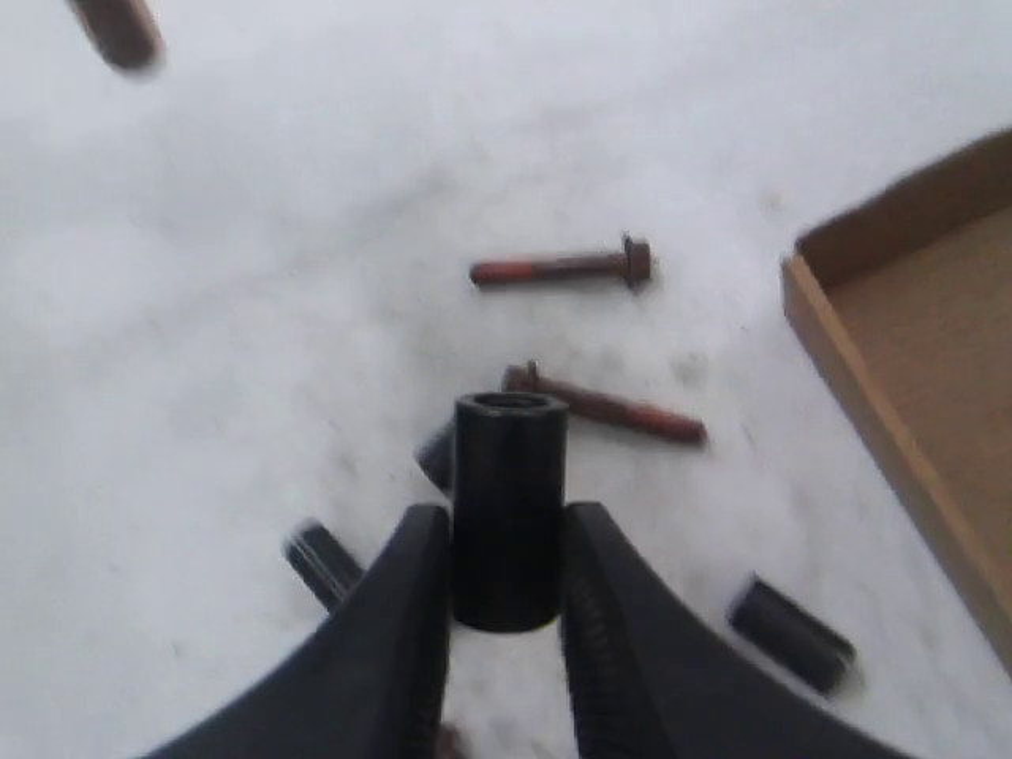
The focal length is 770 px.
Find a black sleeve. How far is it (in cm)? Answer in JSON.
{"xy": [511, 508], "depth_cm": 11.2}
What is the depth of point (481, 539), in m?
0.113
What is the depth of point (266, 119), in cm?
34.4
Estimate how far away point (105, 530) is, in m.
0.298
